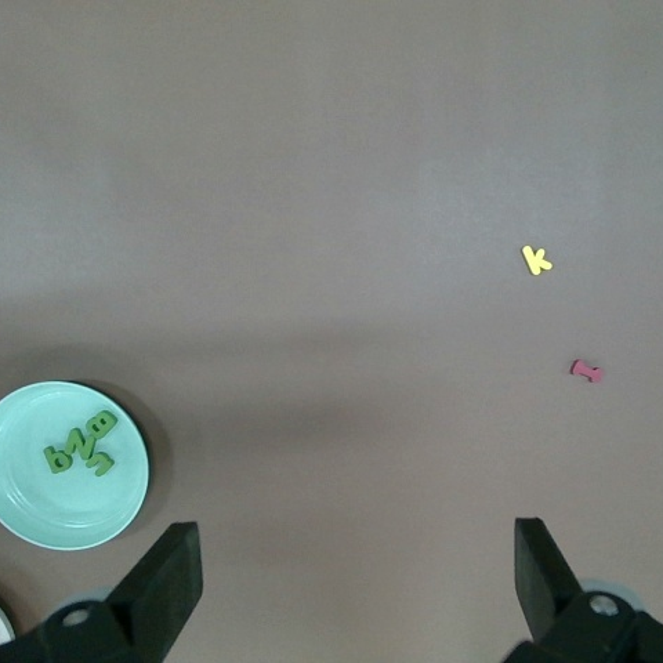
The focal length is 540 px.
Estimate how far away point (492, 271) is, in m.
0.590
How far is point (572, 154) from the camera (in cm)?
57.4
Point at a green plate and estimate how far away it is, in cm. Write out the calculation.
Location: (49, 497)
Opposite edges: (61, 381), (61, 549)
Apparent size = 549 - 381 = 168 px
Real size ≈ 19.6 cm
Depth = focal length * real size / apparent size = 540 * 19.6 / 168 = 63.0 cm
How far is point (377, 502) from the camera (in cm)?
62.4
